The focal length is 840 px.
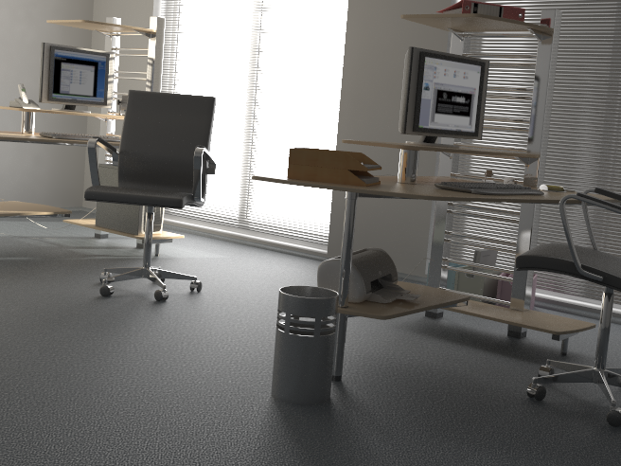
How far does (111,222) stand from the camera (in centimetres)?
559

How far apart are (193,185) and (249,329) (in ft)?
2.82

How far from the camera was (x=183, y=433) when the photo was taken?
8.29 feet

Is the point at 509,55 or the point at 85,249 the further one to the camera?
the point at 85,249

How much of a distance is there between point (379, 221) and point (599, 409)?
2.68 meters

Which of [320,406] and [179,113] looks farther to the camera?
[179,113]

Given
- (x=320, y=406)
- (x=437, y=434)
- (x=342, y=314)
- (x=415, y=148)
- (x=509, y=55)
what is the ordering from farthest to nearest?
(x=509, y=55) → (x=415, y=148) → (x=342, y=314) → (x=320, y=406) → (x=437, y=434)

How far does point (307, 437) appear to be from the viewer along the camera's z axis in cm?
257

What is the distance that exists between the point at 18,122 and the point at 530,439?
5.53 meters

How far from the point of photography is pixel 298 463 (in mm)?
2369

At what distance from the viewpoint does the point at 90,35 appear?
7.38 metres

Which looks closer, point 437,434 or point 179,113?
point 437,434

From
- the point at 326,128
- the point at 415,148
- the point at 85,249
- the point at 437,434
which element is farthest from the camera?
the point at 326,128

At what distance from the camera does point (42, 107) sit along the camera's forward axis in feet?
23.4

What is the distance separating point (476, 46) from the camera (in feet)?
16.8

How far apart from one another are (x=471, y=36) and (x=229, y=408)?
7.65ft

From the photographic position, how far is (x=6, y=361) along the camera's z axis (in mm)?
3083

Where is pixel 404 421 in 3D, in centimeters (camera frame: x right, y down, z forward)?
(31, 62, 278)

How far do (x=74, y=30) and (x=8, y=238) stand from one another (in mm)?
2319

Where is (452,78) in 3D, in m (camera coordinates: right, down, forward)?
(0.64, -0.69, 3.74)

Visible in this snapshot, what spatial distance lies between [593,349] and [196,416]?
2.12 metres

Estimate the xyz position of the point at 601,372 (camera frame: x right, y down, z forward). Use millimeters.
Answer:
(1080, 518, 3105)

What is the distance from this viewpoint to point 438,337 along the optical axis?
394 centimetres
